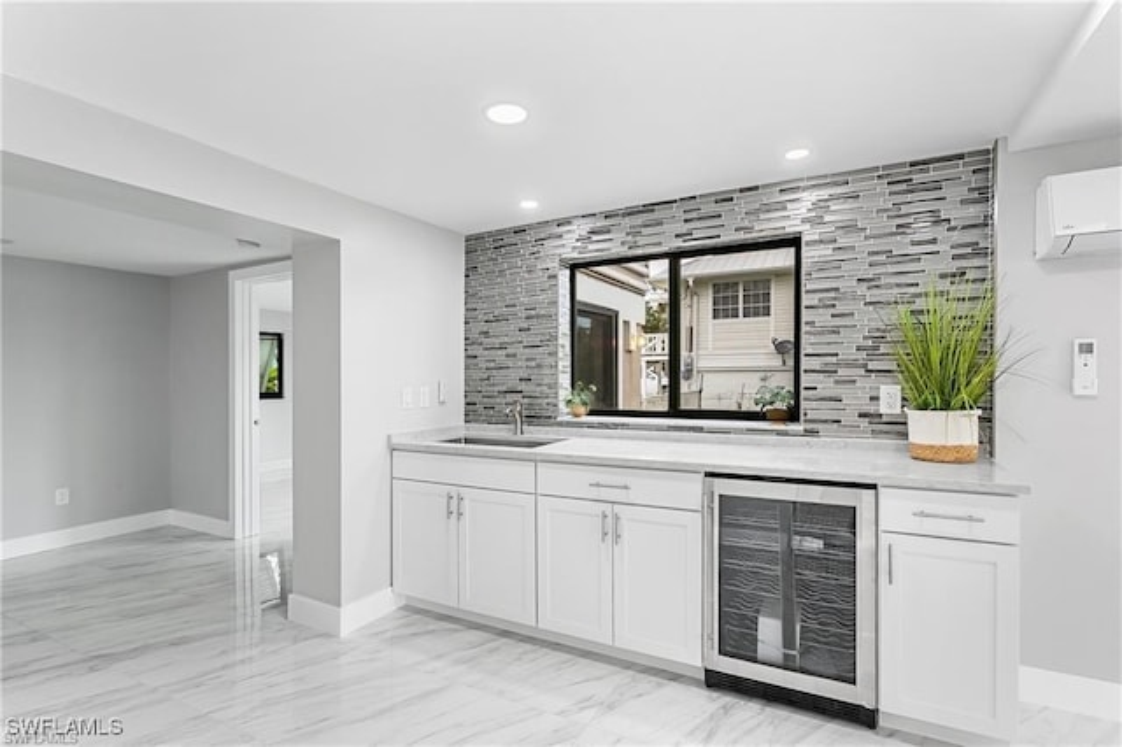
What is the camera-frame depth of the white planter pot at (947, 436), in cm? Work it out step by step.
Edges: (907, 436), (979, 436)
Actual size across the line of sight ~ 28.2 cm
Apparent size = 979 - 907 = 72 px
Focal length ~ 600 px
Distance = focal length * actual size / apparent size = 600 * 28.2 / 72 = 235.0 cm
